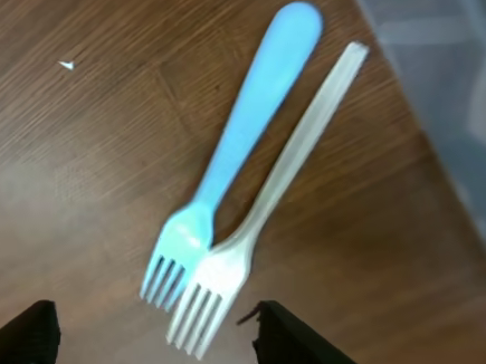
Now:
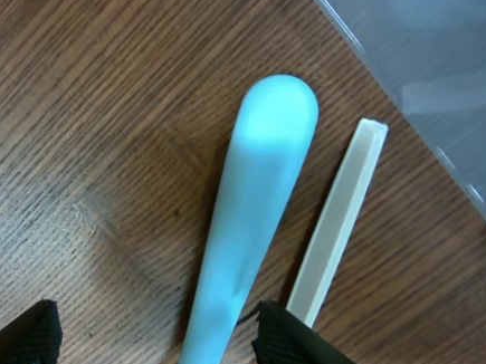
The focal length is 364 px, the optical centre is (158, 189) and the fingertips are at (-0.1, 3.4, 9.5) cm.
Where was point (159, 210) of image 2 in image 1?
[206, 84]
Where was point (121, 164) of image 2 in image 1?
[187, 50]
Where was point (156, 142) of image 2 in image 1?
[212, 38]
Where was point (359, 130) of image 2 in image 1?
[347, 50]
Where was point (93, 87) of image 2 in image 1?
out of view
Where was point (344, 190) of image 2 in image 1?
[329, 92]
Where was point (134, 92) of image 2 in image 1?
[205, 3]
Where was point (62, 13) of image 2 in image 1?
out of view
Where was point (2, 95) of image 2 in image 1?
out of view
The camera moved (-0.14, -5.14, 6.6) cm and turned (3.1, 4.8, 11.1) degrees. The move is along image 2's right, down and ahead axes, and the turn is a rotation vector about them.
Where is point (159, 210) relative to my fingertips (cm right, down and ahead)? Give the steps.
Same point in image 1: (206, 84)
Lens distortion: small
Without the rotation = (206, 84) rotated by (-3.1, -4.8, -11.1) degrees = (156, 101)
Shift in y = 101 - 210 = -109 px
Pixels from centre = 101 - 189 = -88 px
Depth = (focal length · move down - pixels from centre · move ahead) / shift = (364 · (-5.14) - (-88) · 6.6) / (-109) = (-1870.96 - (-580.8)) / (-109) = -1290.16 / (-109) = 11.8 cm
Right of the camera = (x - centre x) · depth / focal length = (159 - 158) · 11.8 / 364 = 0.0 cm
Down from the camera = (y - centre y) · depth / focal length = (210 - 189) · 11.8 / 364 = 0.7 cm
From the fingertips = (right, down, depth) - fingertips = (0.0, 0.7, 11.8) - (-0.1, 3.4, 9.5) = (0.1, -2.7, 2.3) cm
Between the fingers? no
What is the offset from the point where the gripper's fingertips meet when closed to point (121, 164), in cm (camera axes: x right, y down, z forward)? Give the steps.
Same point in image 1: (187, 50)
Lens distortion: small
Without the rotation = (187, 50) rotated by (-3.1, -4.8, -11.1) degrees = (131, 72)
Shift in y = 72 - 164 = -92 px
Pixels from centre = 72 - 189 = -117 px
Depth = (focal length · move down - pixels from centre · move ahead) / shift = (364 · (-5.14) - (-117) · 6.6) / (-92) = (-1870.96 - (-772.2)) / (-92) = -1098.76 / (-92) = 11.9 cm
Right of the camera = (x - centre x) · depth / focal length = (121 - 158) · 11.9 / 364 = -1.2 cm
Down from the camera = (y - centre y) · depth / focal length = (164 - 189) · 11.9 / 364 = -0.8 cm
From the fingertips = (right, down, depth) - fingertips = (-1.2, -0.8, 11.9) - (-0.1, 3.4, 9.5) = (-1.1, -4.2, 2.4) cm
Between the fingers? no
